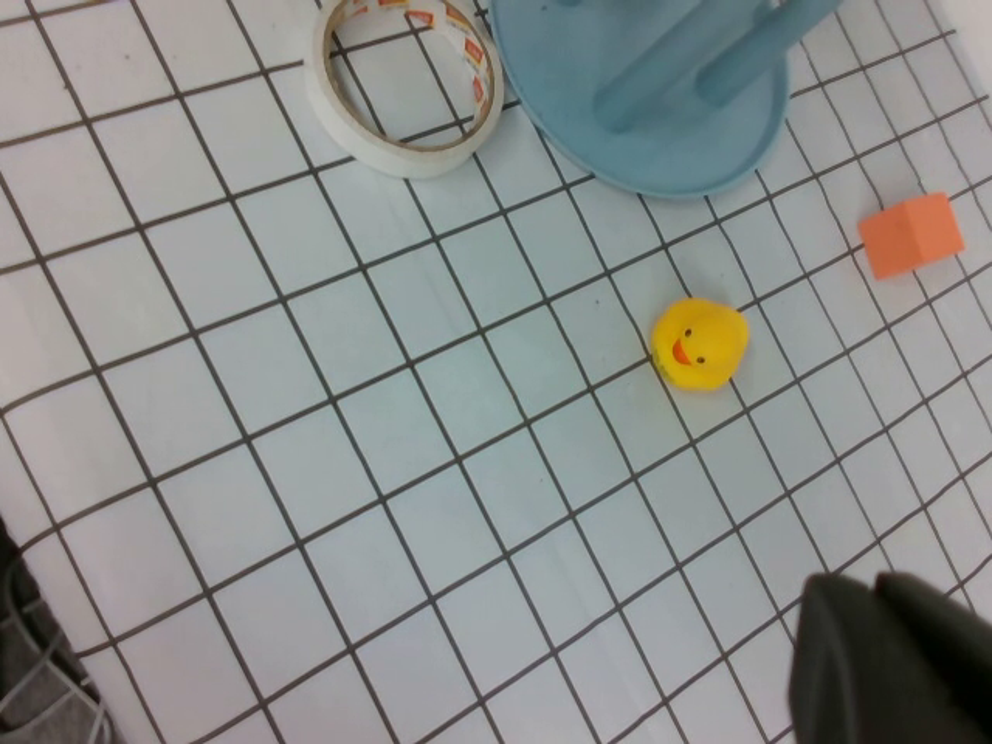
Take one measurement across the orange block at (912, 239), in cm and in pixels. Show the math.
True size: about 3.7 cm
Opposite edges: (900, 204), (921, 266)
Size in pixels = sqrt((921 - 900)^2 + (266 - 204)^2) = 65 px
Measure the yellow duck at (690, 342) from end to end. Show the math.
True size: about 4.4 cm
Opposite edges: (653, 330), (740, 359)
Size in pixels = sqrt((740 - 653)^2 + (359 - 330)^2) = 92 px
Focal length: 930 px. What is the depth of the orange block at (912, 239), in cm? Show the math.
Depth = focal length * true size / size in pixels = 930 * 3.7 / 65 = 52.9 cm
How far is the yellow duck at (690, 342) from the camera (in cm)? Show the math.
Depth = focal length * true size / size in pixels = 930 * 4.4 / 92 = 44.5 cm
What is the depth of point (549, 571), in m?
0.43
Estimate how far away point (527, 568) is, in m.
0.43
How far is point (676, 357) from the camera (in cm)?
45.4
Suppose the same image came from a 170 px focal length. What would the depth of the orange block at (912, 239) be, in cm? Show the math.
Depth = focal length * true size / size in pixels = 170 * 3.7 / 65 = 9.7 cm
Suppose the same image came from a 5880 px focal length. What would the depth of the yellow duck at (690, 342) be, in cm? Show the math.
Depth = focal length * true size / size in pixels = 5880 * 4.4 / 92 = 281.2 cm
